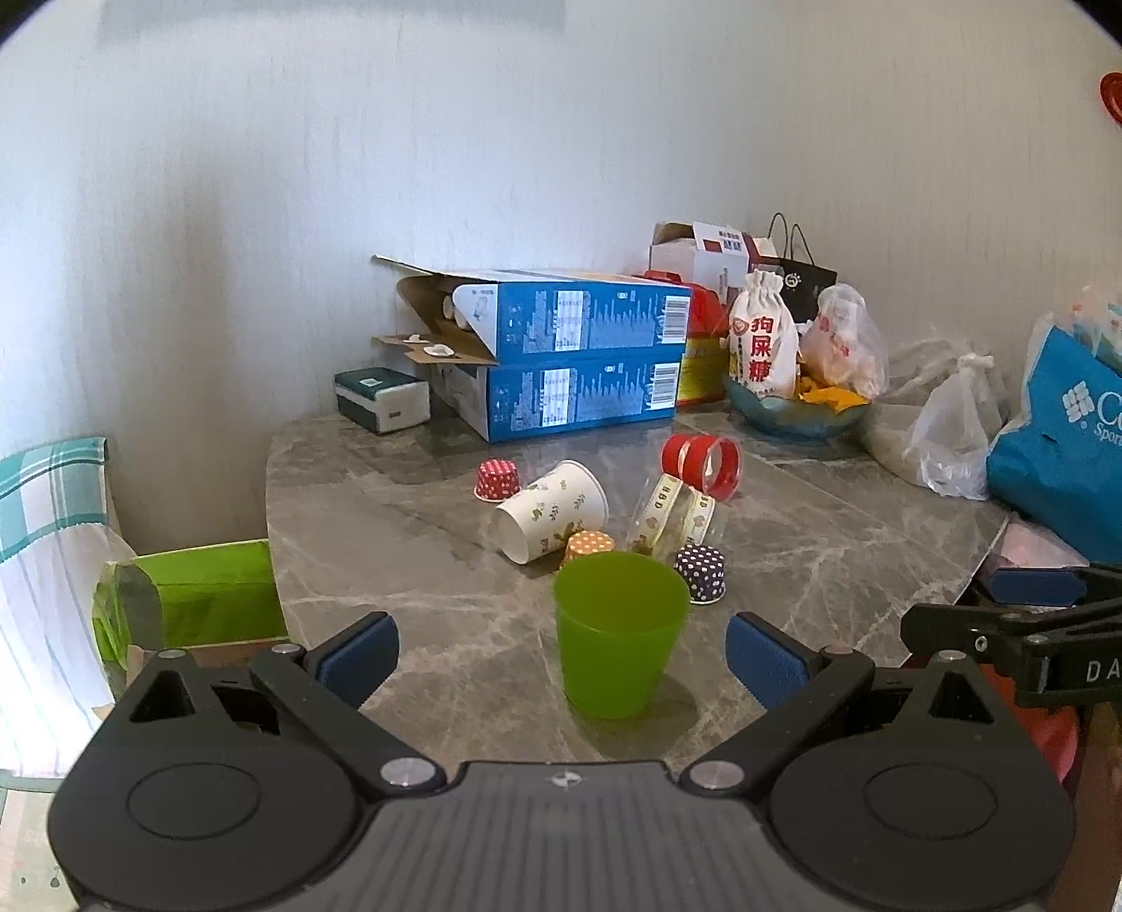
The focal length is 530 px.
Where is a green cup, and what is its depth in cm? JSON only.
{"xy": [621, 602], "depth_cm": 30.1}
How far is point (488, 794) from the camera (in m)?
0.06
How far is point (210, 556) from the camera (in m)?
0.44
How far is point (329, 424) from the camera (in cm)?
70.5
